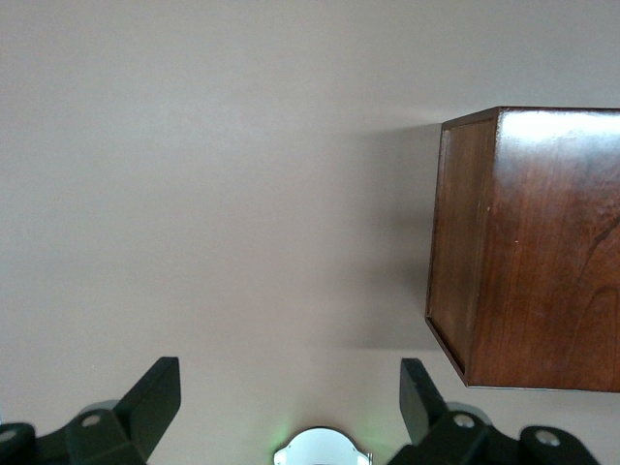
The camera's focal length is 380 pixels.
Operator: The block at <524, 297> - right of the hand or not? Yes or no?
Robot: yes
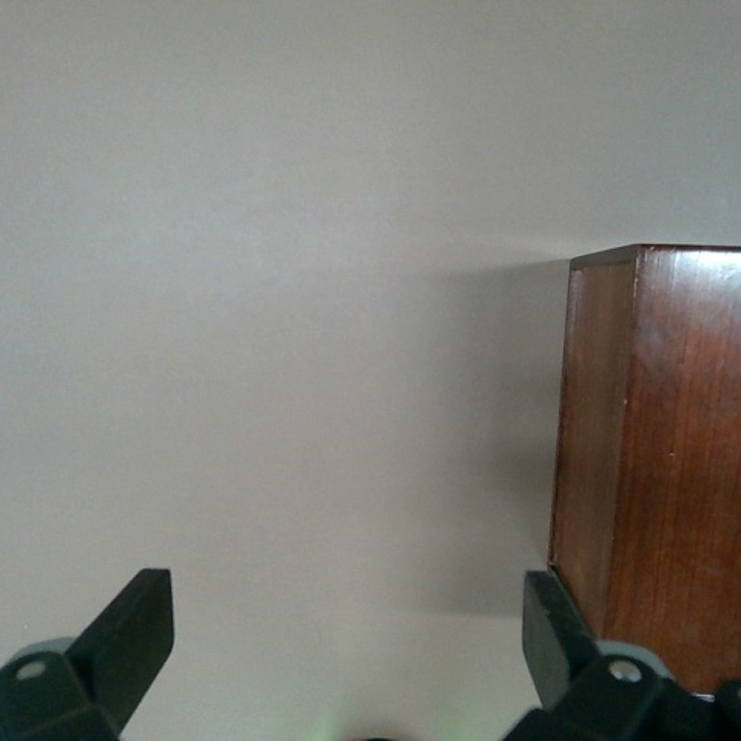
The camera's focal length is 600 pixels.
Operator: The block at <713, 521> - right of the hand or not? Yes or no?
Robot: yes
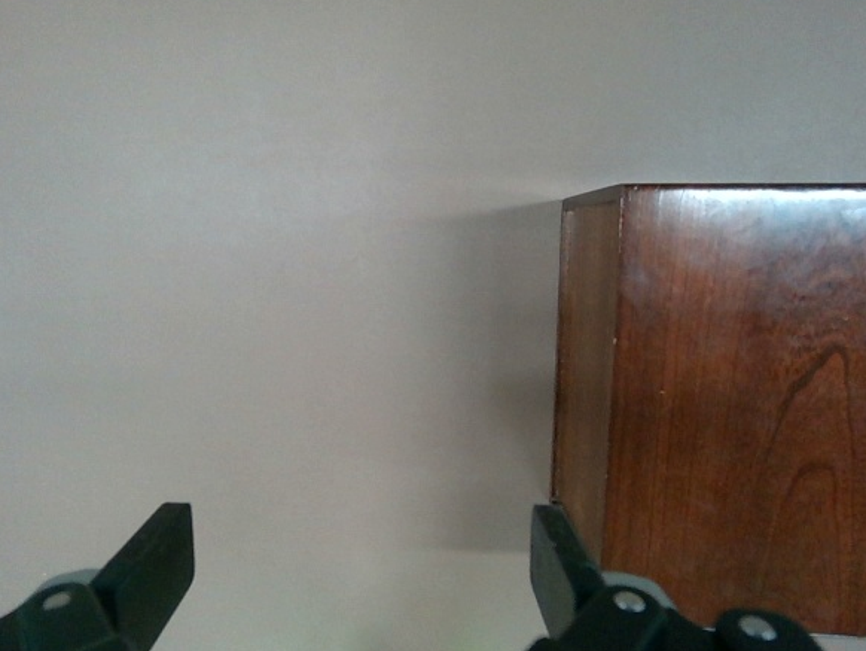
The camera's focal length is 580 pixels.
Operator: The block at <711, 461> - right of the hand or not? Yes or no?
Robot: yes
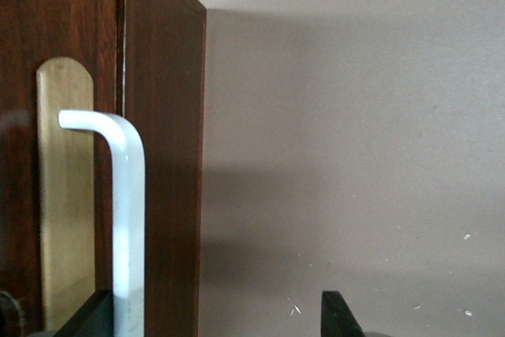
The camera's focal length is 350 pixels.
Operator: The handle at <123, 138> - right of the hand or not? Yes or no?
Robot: no
